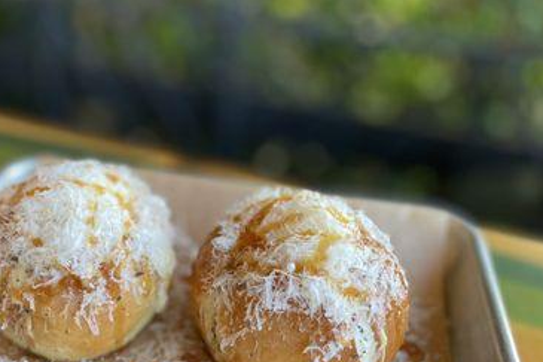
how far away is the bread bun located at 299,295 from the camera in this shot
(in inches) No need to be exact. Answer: 15 inches.
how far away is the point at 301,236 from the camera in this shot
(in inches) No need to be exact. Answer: 16 inches.
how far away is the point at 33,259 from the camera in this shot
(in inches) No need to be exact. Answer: 16 inches.
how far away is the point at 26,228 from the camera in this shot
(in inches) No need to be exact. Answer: 16 inches.
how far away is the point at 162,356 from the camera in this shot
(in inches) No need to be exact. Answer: 16 inches.
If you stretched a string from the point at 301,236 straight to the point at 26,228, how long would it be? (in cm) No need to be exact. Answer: 11 centimetres.
